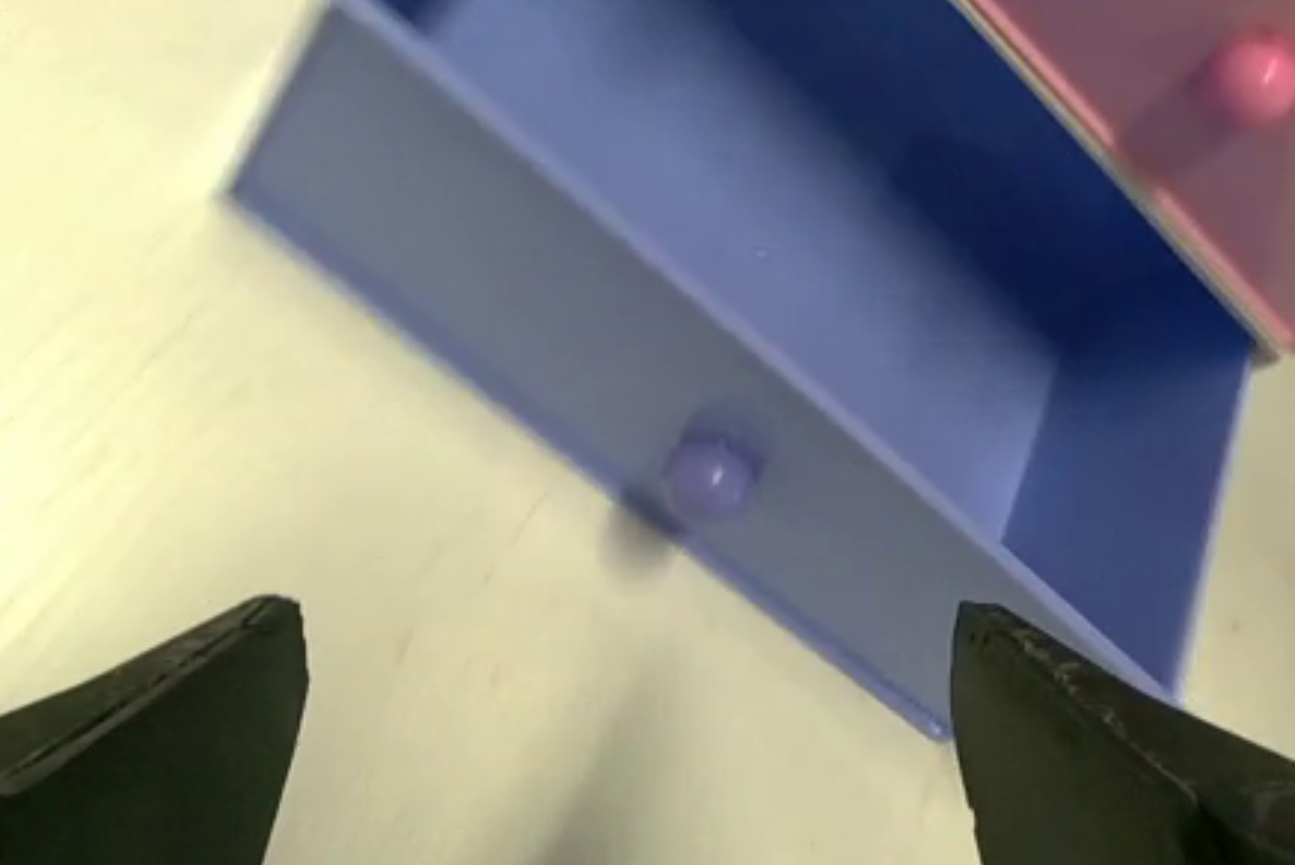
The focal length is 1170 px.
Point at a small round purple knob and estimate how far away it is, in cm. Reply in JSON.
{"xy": [708, 477], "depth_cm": 24.1}
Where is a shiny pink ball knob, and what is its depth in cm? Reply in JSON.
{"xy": [1257, 75], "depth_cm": 23.9}
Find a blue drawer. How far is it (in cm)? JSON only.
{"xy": [708, 188], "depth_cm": 30.9}
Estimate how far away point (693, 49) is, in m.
0.316
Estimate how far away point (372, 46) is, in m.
0.184
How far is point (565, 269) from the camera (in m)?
0.211
